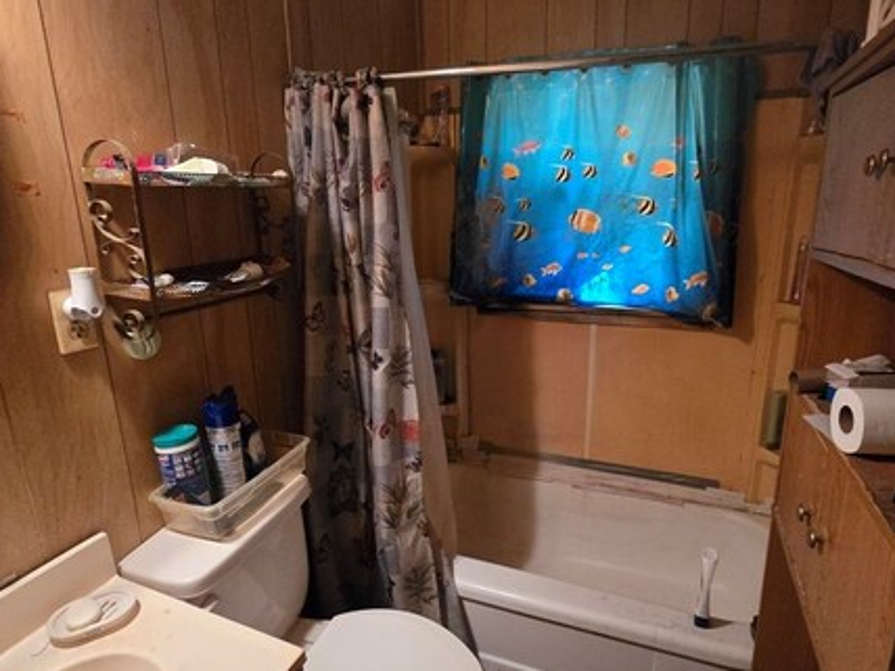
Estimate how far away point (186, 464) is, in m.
1.060
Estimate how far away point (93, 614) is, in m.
0.864
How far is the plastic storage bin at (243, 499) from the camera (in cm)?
108.1
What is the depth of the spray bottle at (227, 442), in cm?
110.9
